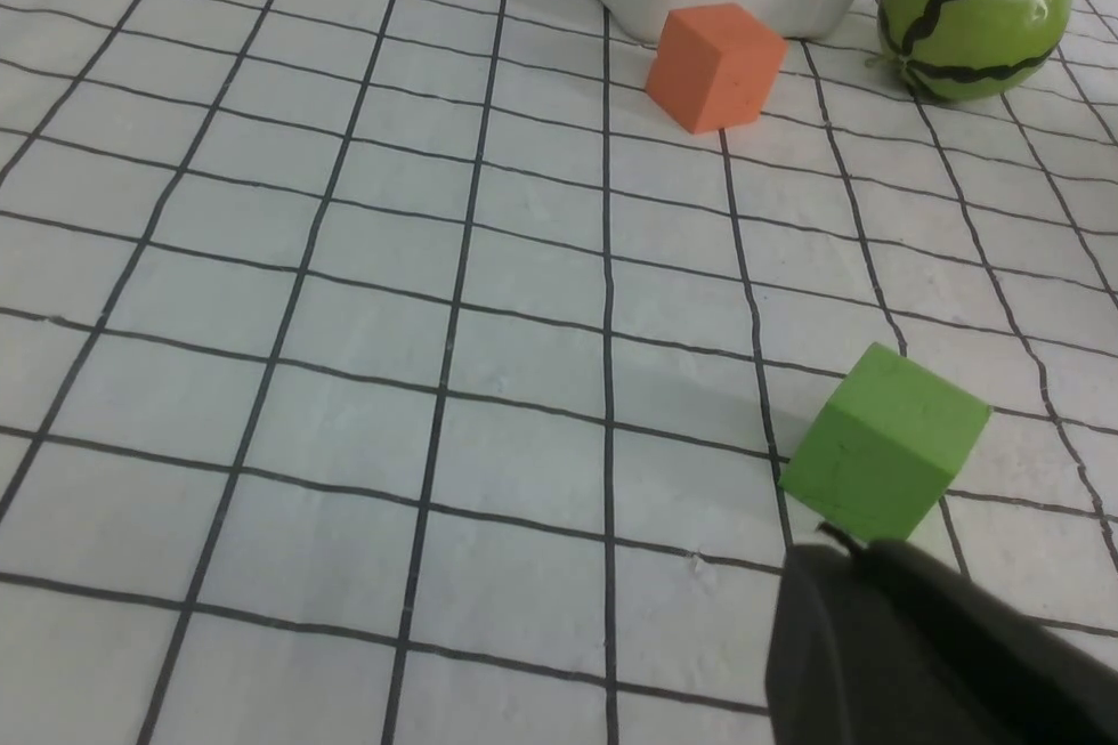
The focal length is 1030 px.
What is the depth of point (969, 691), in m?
0.086
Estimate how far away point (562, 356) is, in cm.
30.1
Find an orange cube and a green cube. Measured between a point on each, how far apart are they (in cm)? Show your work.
Orange cube: pixel (718, 61), depth: about 37.9 cm
Green cube: pixel (880, 458), depth: about 25.6 cm
Difference across the image: about 13.4 cm
Depth difference = 37.9 - 25.6 = 12.3 cm
Total distance = sqrt(difference across the image^2 + depth difference^2) = sqrt(13.4^2 + 12.3^2) = 18.2 cm
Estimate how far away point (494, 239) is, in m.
0.334
